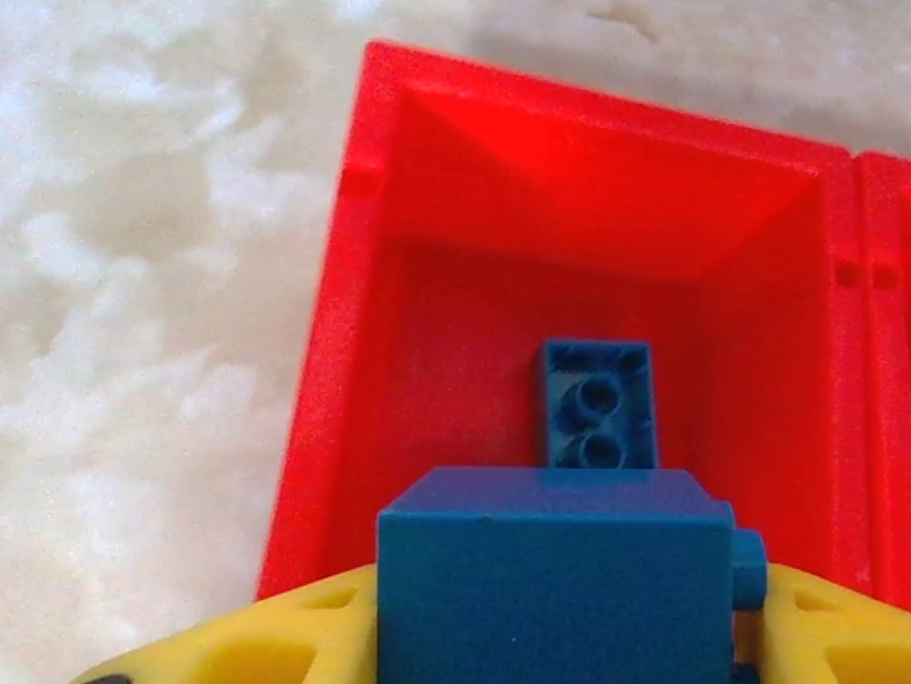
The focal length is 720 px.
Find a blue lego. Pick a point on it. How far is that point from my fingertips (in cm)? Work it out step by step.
Where the fingertips would meet: at (569, 605), depth ~ 9.4 cm
Blue lego: at (540, 575), depth ~ 7.6 cm
Forward = object depth - fingertip depth = 7.6 - 9.4 = -1.8 cm
Right of the fingertips ~ -0.3 cm
Down from the fingertips ~ -1.0 cm
Distance = sqrt(forward**2 + right**2 + down**2) = sqrt((-1.8)**2 + (-0.3)**2 + (-1.0)**2) = 2.1 cm
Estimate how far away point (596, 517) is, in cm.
7.7
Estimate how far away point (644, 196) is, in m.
0.188
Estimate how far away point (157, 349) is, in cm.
20.0
